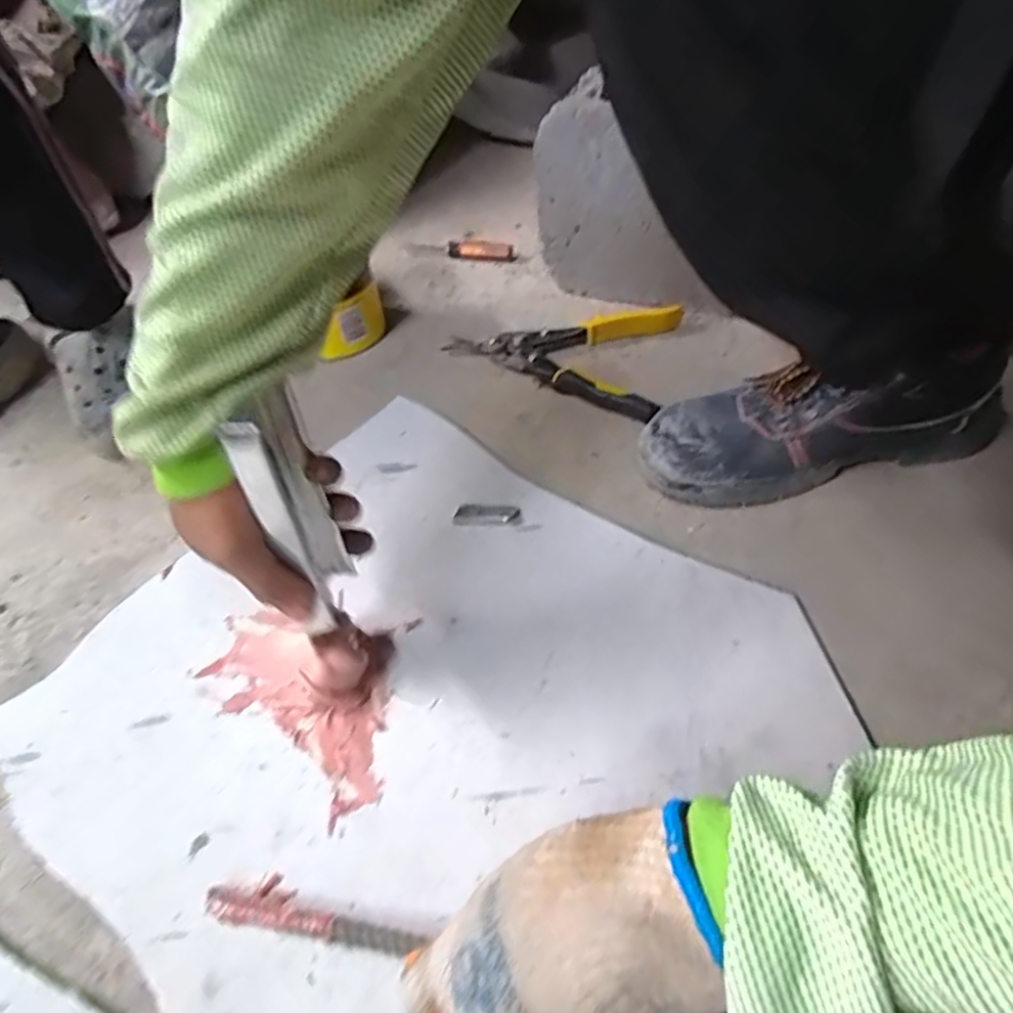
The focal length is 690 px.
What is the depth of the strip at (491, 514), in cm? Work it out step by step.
Edges: (453, 514), (521, 515)
Physical size ≈ 5.4 cm
Apparent size = √((521 − 453)² + (515 − 514)²) = 68 px
Depth = focal length × physical size / apparent size = 690 × 5.4 / 68 = 54.8 cm
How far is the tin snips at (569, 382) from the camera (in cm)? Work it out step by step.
Edges: (445, 351), (659, 404)
Physical size ≈ 22.5 cm
Apparent size = √((659 − 445)² + (404 − 351)²) = 220 px
Depth = focal length × physical size / apparent size = 690 × 22.5 / 220 = 70.6 cm
